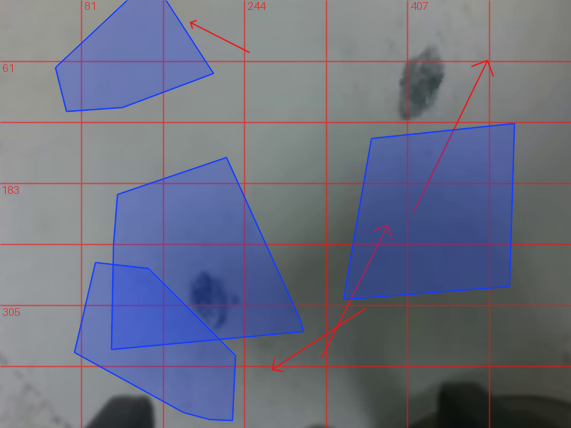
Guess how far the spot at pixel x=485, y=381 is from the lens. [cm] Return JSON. {"answer_cm": 19.4}
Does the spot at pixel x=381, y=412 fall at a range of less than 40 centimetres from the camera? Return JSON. {"answer": true}
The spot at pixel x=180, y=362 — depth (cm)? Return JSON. {"answer_cm": 18.3}
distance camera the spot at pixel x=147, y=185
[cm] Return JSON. {"answer_cm": 17.7}
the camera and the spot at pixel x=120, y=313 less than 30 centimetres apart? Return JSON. {"answer": true}
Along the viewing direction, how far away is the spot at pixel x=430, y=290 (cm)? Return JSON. {"answer_cm": 18.9}
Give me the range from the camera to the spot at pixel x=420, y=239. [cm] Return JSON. {"answer_cm": 18.7}
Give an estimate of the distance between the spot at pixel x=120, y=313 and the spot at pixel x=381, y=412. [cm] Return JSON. {"answer_cm": 6.7}
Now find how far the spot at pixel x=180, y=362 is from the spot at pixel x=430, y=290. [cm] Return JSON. {"answer_cm": 6.2}
